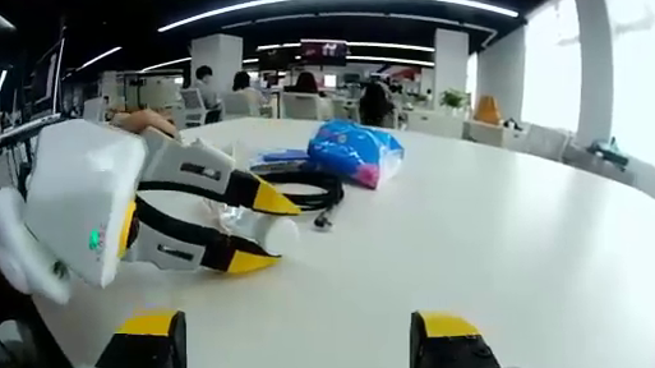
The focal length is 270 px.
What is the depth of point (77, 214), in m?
0.083
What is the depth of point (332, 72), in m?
3.903
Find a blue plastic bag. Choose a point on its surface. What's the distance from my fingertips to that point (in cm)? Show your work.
Where the fingertips would meet: at (317, 306), depth ≈ 12.8 cm
Blue plastic bag: at (365, 155), depth ≈ 40.4 cm
Forward = object depth - fingertip depth = 40.4 - 12.8 = 27.6 cm
Right of the fingertips ≈ 9.8 cm
Down from the fingertips ≈ -11.7 cm
Straight-line distance = √(forward² + right² + down²) = √(27.6² + 9.8² + (-11.7)²) = 31.5 cm
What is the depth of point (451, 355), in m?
0.065
